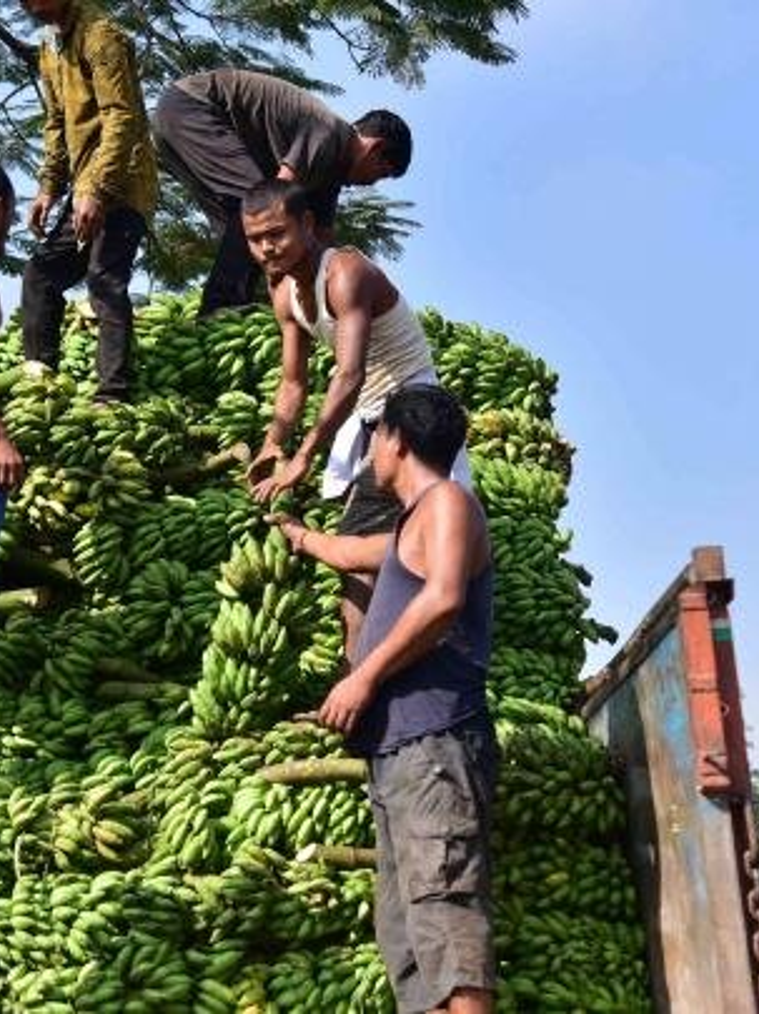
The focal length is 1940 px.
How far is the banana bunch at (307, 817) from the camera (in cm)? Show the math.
Endpoints: (227, 819), (370, 820)
Physical span ≈ 37.8 cm
Apparent span = √((370 − 227)² + (820 − 819)²) = 143 px
Distance = focal length × physical span ÷ apparent span = 1940 × 37.8 ÷ 143 = 512.8 cm
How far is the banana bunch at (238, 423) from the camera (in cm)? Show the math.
Endpoints: (207, 418), (270, 418)
Physical span ≈ 21.6 cm
Apparent span = 270 − 207 = 63 px
Distance = focal length × physical span ÷ apparent span = 1940 × 21.6 ÷ 63 = 665.1 cm
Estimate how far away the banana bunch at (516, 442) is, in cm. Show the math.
Endpoints: (469, 439), (576, 451)
Physical span ≈ 37.8 cm
Apparent span = √((576 − 469)² + (451 − 439)²) = 108 px
Distance = focal length × physical span ÷ apparent span = 1940 × 37.8 ÷ 108 = 679.0 cm
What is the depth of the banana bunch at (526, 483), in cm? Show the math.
Endpoints: (473, 483), (568, 483)
Physical span ≈ 31.6 cm
Apparent span = 568 − 473 = 95 px
Distance = focal length × physical span ÷ apparent span = 1940 × 31.6 ÷ 95 = 645.3 cm
